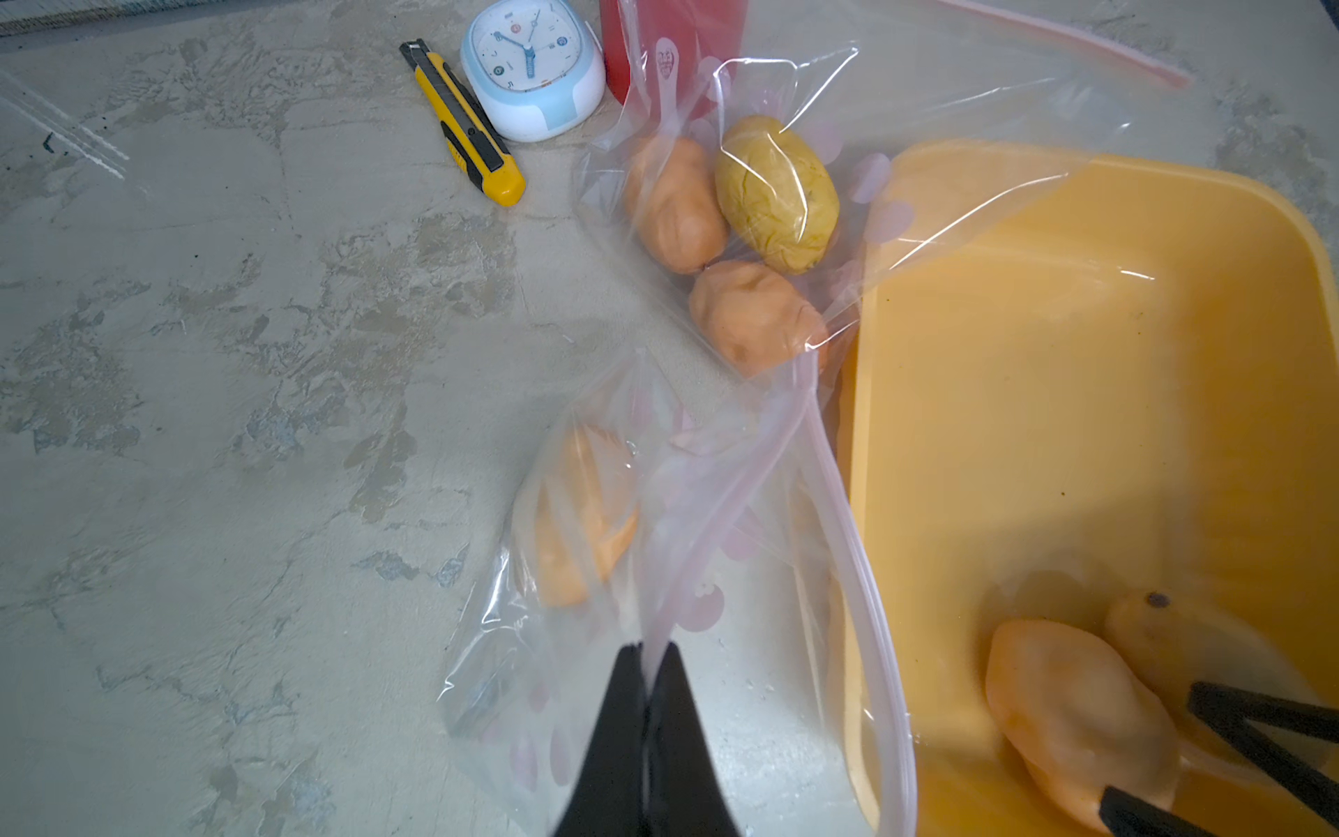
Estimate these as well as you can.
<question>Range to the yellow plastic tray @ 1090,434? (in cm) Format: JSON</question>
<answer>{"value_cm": 30.7}</answer>
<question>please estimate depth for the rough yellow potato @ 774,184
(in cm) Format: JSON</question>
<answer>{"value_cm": 25.5}</answer>
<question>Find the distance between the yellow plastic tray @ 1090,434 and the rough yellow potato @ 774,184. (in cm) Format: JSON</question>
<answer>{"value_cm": 26.4}</answer>
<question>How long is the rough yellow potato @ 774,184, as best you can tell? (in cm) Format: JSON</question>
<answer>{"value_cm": 8.2}</answer>
